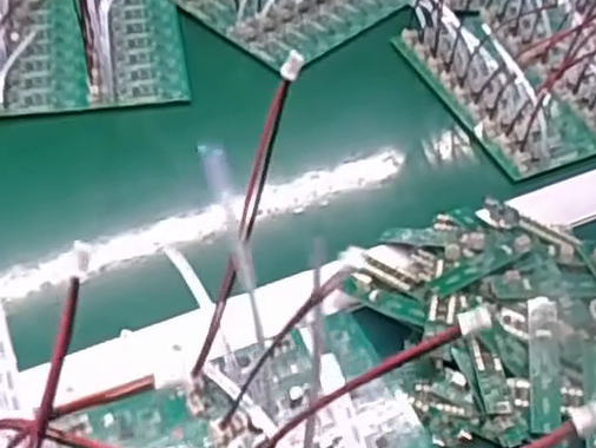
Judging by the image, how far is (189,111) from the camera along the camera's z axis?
2.199 ft

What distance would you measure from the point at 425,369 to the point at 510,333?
5.6cm

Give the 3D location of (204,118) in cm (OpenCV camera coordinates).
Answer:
(-7.4, -8.4, 66.5)

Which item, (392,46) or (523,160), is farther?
(392,46)

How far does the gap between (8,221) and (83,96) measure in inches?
4.82

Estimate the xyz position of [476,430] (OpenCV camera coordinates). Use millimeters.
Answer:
(103, 120, 468)

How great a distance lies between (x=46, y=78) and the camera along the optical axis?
0.672 meters

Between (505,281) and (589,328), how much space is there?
5.8 centimetres

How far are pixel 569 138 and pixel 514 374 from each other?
25.5cm

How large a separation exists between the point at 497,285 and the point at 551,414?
8.6 cm

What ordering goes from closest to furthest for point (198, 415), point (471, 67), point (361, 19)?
point (198, 415)
point (471, 67)
point (361, 19)

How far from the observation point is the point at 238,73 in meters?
0.690

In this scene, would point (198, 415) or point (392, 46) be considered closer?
point (198, 415)

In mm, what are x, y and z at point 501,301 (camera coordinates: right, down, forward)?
(126, 48, 504)

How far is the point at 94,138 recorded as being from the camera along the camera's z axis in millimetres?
656

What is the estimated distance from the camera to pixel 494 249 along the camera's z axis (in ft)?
1.723

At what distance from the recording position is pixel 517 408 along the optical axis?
1.525ft

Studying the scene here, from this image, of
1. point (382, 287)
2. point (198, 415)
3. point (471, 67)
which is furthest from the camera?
point (471, 67)

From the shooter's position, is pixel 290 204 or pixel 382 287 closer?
pixel 382 287

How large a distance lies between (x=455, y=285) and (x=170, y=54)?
335 millimetres

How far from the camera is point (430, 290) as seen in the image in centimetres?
50.7

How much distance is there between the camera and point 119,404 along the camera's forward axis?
29.8cm

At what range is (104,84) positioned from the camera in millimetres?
656
